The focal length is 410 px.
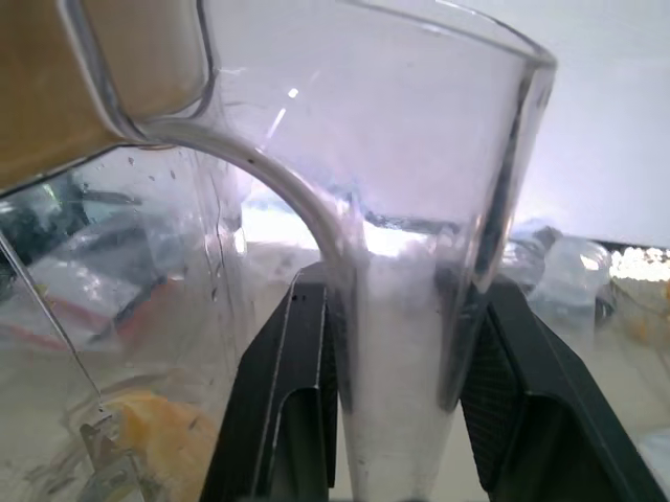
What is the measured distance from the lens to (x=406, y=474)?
0.090 meters

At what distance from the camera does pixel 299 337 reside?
66mm

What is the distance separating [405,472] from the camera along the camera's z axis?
90 millimetres

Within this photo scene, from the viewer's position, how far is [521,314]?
0.069 metres

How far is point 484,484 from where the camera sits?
0.243 feet

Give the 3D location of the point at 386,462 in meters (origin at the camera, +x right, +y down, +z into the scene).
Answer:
(0.012, 0.043, 0.084)

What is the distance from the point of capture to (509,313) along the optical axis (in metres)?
0.069

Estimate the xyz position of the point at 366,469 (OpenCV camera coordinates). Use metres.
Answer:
(0.008, 0.045, 0.085)

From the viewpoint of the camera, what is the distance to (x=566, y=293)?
0.399m

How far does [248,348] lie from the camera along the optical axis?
0.215 feet

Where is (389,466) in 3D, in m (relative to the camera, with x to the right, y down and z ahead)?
(0.012, 0.044, 0.085)

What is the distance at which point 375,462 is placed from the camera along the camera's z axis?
3.27 inches
